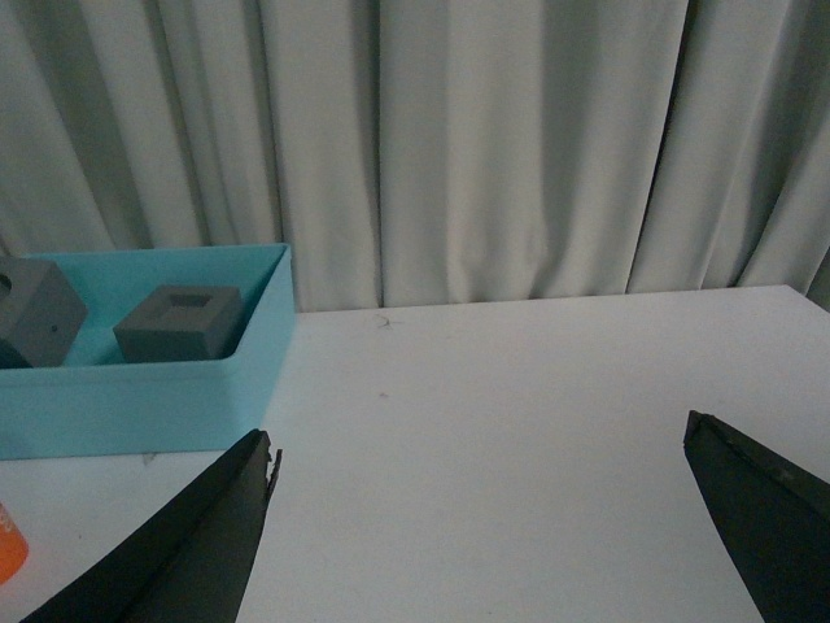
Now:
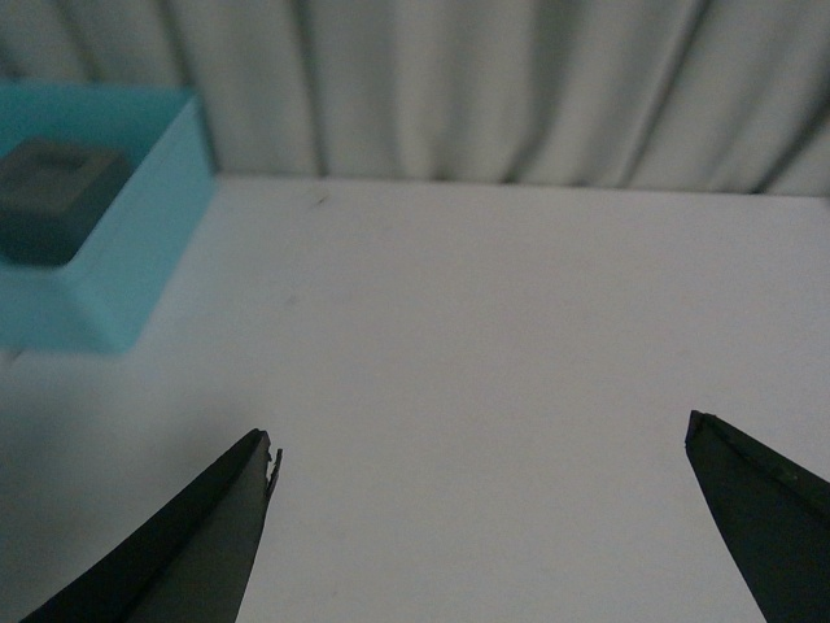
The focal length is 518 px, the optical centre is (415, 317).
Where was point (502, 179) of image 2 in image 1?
[529, 296]
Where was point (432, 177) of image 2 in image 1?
[472, 300]
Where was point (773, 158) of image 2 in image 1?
[738, 258]
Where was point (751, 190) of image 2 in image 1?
[728, 284]
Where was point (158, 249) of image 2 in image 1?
[270, 361]
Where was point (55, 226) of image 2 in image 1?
[194, 343]
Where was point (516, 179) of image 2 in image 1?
[540, 295]
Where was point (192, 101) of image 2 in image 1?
[288, 251]
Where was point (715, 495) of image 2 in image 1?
on the gripper
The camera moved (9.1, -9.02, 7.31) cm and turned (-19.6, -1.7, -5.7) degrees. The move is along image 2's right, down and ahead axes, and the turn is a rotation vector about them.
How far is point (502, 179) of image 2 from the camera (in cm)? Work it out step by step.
In image 1: (529, 296)
Lens distortion: small
With the camera's turn undone = (529, 296) rotated by (19.6, 1.7, 5.7) degrees = (565, 122)
Parallax in x = 565 − 502 = 63 px
Pixels from centre = 565 − 415 = 150 px
Depth = (focal length × move right − pixels from centre × move ahead) / parallax = (518 × 9.1 − 150 × 7.31) / 63 = (4713.8 − 1096.5) / 63 = 3617.3 / 63 = 57.4 cm
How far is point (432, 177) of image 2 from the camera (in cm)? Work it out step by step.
In image 1: (472, 300)
Lens distortion: small
With the camera's turn undone = (472, 300) rotated by (19.6, 1.7, 5.7) degrees = (503, 120)
Parallax in x = 503 − 432 = 71 px
Pixels from centre = 503 − 415 = 88 px
Depth = (focal length × move right − pixels from centre × move ahead) / parallax = (518 × 9.1 − 88 × 7.31) / 71 = (4713.8 − 643.28) / 71 = 4070.52 / 71 = 57.3 cm
